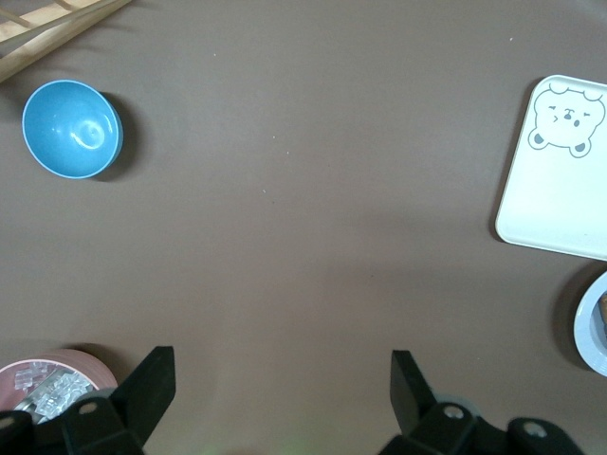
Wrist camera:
- depth of point 224,389: 64.8 cm.
- depth at point 131,149: 57.2 cm.
- point 92,154 z distance from camera: 55.8 cm.
- point 114,71 camera depth: 55.1 cm.
- camera-to-point 64,220 distance: 58.9 cm.
- point 20,78 depth: 55.0 cm.
- Euclidean point 534,391–point 131,149: 81.1 cm.
- point 534,391 distance from lens: 66.2 cm.
